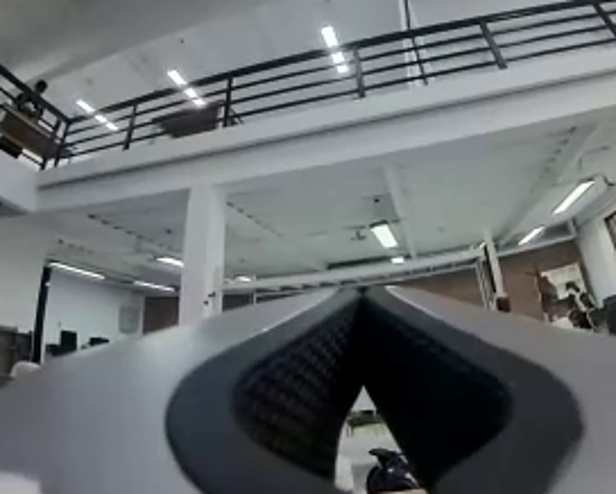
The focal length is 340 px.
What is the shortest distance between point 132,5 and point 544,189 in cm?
687.4

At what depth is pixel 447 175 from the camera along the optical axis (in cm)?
356.0

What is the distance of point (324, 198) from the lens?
402.3 centimetres

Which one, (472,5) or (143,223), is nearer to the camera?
(472,5)

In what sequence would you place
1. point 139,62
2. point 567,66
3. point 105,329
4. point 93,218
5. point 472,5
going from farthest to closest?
point 105,329
point 139,62
point 93,218
point 472,5
point 567,66

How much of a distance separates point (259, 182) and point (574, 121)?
8.474 feet

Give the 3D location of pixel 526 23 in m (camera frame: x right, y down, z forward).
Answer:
(2.170, -2.095, 2.449)

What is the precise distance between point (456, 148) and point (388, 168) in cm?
68.2

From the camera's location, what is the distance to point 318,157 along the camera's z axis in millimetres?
2555

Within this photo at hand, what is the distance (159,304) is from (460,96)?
8.76 metres

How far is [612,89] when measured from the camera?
5.996 ft

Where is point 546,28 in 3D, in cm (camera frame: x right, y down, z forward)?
(236.8, -202.3, 238.3)

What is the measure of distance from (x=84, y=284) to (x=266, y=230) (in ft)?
20.12

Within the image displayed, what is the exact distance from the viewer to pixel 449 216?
4.92 metres

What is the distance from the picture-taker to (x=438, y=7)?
2984 mm

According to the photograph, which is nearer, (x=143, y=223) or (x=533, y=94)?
(x=533, y=94)

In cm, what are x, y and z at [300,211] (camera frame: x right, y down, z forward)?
(-10.5, -43.5, 440.9)

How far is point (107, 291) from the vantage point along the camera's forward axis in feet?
29.97

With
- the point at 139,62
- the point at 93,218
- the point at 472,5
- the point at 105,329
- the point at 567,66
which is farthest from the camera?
the point at 105,329

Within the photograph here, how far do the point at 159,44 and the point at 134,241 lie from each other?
3742 millimetres

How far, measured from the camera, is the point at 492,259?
2086 millimetres

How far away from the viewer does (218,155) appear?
2.86m

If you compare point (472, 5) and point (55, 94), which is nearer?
point (472, 5)
